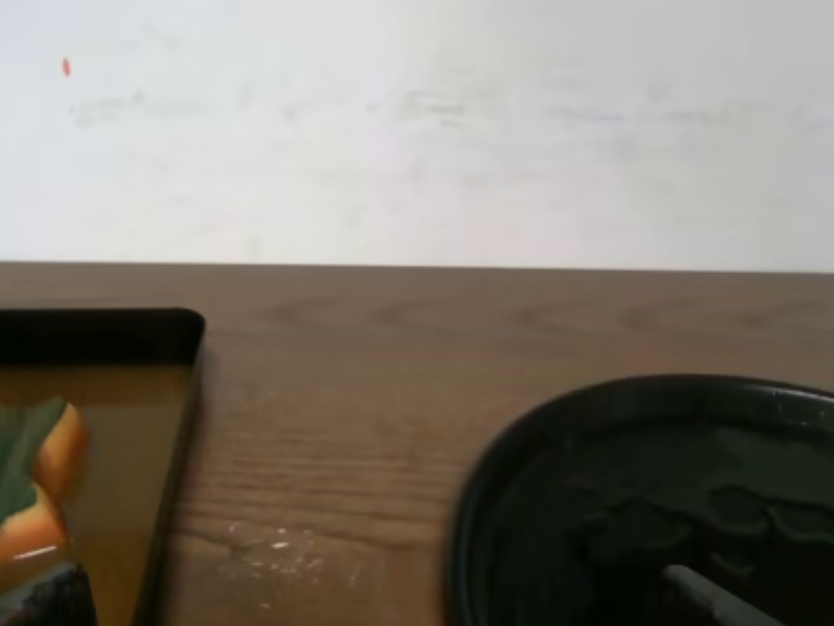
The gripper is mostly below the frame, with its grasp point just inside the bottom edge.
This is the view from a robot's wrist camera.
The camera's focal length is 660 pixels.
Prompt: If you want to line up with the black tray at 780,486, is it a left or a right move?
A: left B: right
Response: B: right

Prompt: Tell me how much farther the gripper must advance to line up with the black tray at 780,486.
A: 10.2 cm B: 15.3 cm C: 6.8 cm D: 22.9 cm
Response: D: 22.9 cm

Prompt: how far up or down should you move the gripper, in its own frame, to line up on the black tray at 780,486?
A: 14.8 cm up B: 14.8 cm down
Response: B: 14.8 cm down

